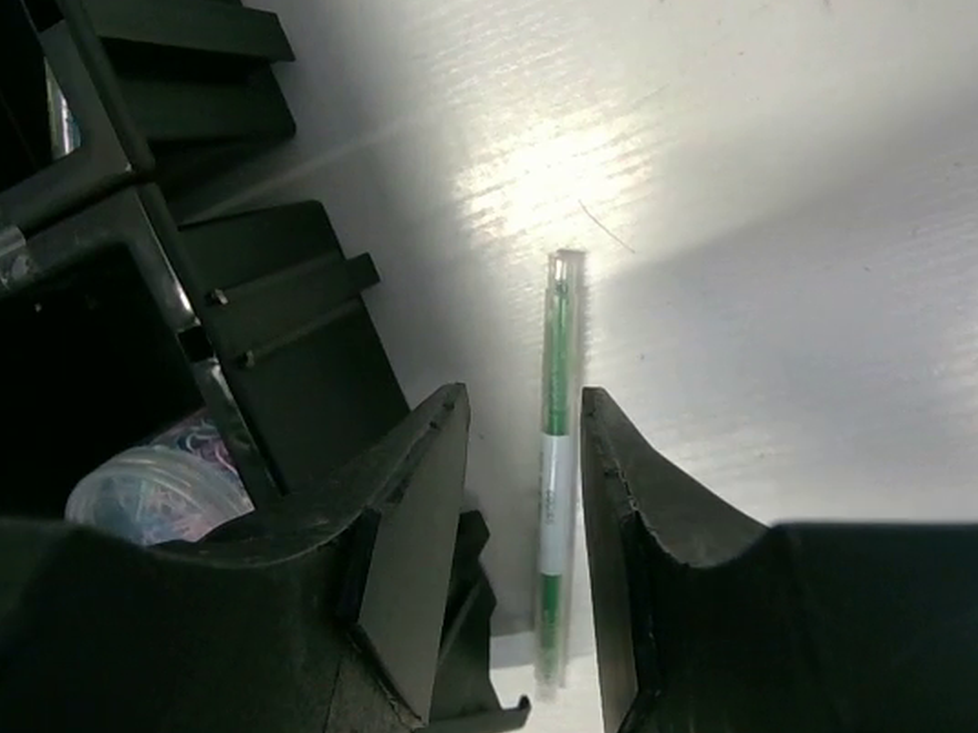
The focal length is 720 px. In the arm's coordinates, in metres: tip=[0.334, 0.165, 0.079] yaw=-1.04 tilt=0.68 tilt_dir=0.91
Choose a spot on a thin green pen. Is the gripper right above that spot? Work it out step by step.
Thin green pen: at (561, 431)
Going straight down, the gripper lands at: (592, 329)
Error right in the image ≈ -0.008 m
Error up in the image ≈ -0.031 m
Image right, in the arm's axes = (cos(yaw), sin(yaw)) = (cos(-1.04), sin(-1.04)) = (0.506, -0.862)
Image up, in the arm's axes = (-sin(yaw), cos(yaw)) = (0.862, 0.506)
Move = error right · image right + error up · image up = -0.008 · (0.506, -0.862) + (-0.031) · (0.862, 0.506) = (-0.031, -0.009) m
Target = tip + move = (0.334, 0.165) + (-0.031, -0.009) = (0.303, 0.156) m
Length of the move = √((-0.031)² + (-0.009)²) = 0.032 m
Lined up (within 0.02 m)? 0.032 ≥ 0.02, so no
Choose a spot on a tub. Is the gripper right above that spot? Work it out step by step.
Tub: at (152, 485)
Going straight down, the gripper lands at: (592, 329)
Error right in the image ≈ -0.106 m
Error up in the image ≈ -0.036 m
Image right, in the arm's axes = (cos(yaw), sin(yaw)) = (cos(-1.04), sin(-1.04)) = (0.506, -0.862)
Image up, in the arm's axes = (-sin(yaw), cos(yaw)) = (0.862, 0.506)
Move = error right · image right + error up · image up = -0.106 · (0.506, -0.862) + (-0.036) · (0.862, 0.506) = (-0.085, 0.073) m
Target = tip + move = (0.334, 0.165) + (-0.085, 0.073) = (0.249, 0.238) m
Length of the move = √((-0.085)² + 0.073²) = 0.112 m
Lined up (within 0.02 m)? 0.112 ≥ 0.02, so no
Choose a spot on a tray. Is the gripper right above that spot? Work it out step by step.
Tray: at (298, 321)
Going straight down, the gripper lands at: (592, 329)
Error right in the image ≈ -0.062 m
Error up in the image ≈ 0.010 m
Image right, in the arm's axes = (cos(yaw), sin(yaw)) = (cos(-1.04), sin(-1.04)) = (0.506, -0.862)
Image up, in the arm's axes = (-sin(yaw), cos(yaw)) = (0.862, 0.506)
Move = error right · image right + error up · image up = -0.062 · (0.506, -0.862) + 0.010 · (0.862, 0.506) = (-0.023, 0.059) m
Target = tip + move = (0.334, 0.165) + (-0.023, 0.059) = (0.311, 0.224) m
Length of the move = √((-0.023)² + 0.059²) = 0.063 m
Lined up (within 0.02 m)? 0.063 ≥ 0.02, so no
